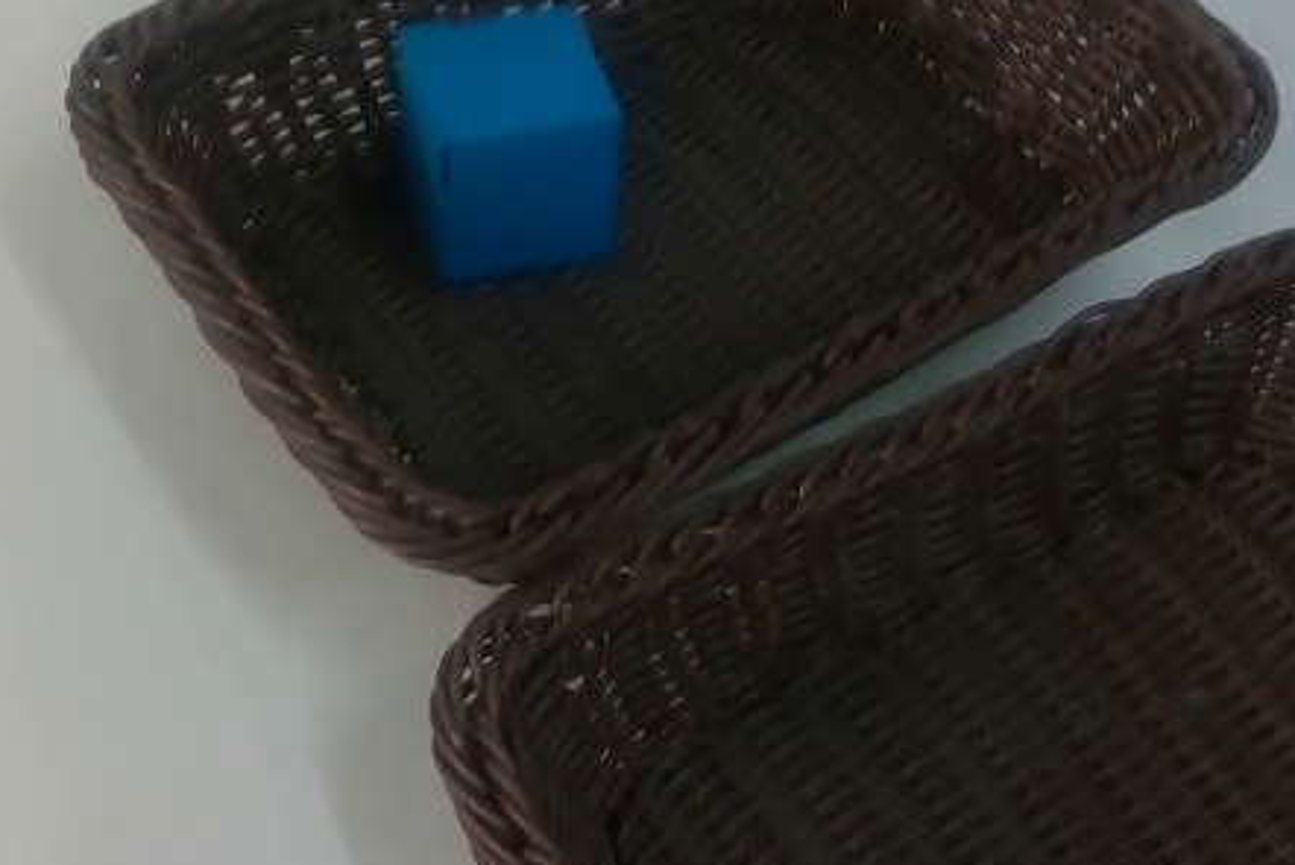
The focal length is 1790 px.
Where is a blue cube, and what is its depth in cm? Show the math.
Position in the image: (514, 112)
Endpoints: (499, 14), (530, 271)
Span in the image = sqrt((530 - 499)**2 + (271 - 14)**2) = 259 px
Physical span ~ 6.9 cm
Distance = focal length * physical span / span in the image = 1790 * 6.9 / 259 = 47.7 cm
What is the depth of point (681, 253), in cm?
51.6
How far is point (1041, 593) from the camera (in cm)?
47.3
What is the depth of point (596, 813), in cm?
42.4
